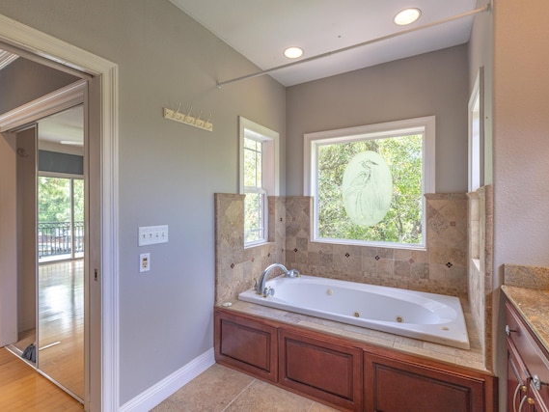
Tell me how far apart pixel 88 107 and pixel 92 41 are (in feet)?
1.18

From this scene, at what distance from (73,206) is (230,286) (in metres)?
1.75

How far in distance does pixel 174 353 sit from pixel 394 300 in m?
1.91

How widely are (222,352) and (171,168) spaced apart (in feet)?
5.18

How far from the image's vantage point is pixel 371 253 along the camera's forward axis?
9.47ft

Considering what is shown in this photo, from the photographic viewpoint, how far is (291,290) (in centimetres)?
296

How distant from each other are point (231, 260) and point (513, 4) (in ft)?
8.08

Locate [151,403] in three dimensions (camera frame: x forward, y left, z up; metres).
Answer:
(1.87, 0.81, -1.32)

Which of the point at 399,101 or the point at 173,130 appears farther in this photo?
the point at 399,101

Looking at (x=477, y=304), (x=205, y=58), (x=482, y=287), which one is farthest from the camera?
(x=205, y=58)

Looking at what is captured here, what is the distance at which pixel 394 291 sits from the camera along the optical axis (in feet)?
8.60

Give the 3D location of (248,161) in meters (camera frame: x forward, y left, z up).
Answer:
(3.07, 0.28, 0.49)

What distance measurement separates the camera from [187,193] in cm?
212

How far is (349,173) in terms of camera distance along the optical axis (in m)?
3.14

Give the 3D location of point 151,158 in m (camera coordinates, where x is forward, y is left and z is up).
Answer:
(1.87, 0.81, 0.31)

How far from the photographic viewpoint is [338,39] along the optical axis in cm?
240

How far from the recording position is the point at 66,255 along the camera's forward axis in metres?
3.14

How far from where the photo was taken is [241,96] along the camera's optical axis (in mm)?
2678

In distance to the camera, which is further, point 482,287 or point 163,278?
point 163,278

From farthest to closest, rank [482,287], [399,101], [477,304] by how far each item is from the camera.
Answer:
[399,101] > [477,304] > [482,287]

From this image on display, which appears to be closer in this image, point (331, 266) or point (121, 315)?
point (121, 315)

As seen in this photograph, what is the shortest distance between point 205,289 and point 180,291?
0.27 meters

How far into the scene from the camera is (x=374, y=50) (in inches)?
101
